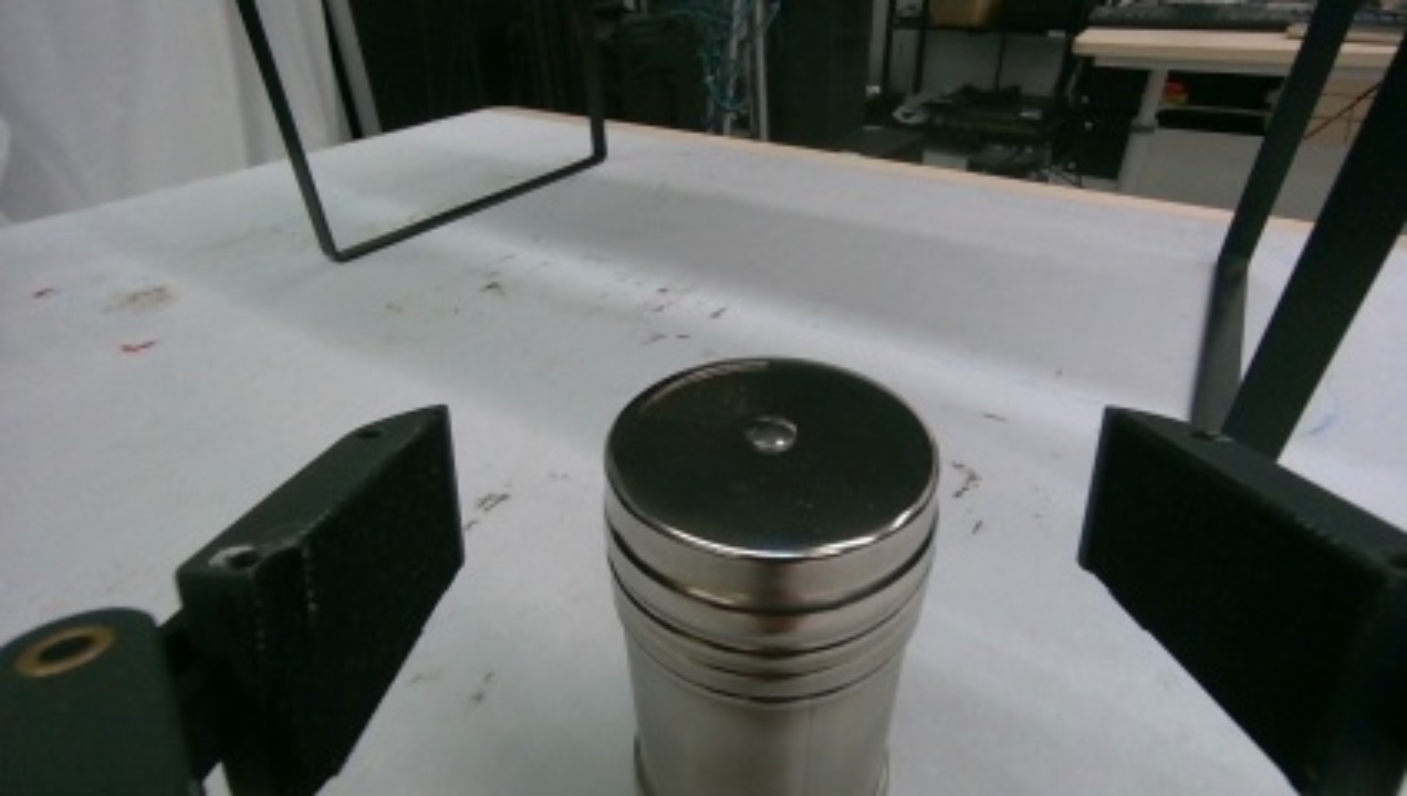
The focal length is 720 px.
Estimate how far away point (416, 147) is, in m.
0.527
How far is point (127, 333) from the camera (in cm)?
29.0
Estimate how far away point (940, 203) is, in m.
0.391
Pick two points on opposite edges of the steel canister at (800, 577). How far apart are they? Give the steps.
Actual span ≈ 3.7 cm
Endpoints: (612, 577), (927, 577)
Apparent span = 927 − 612 = 315 px
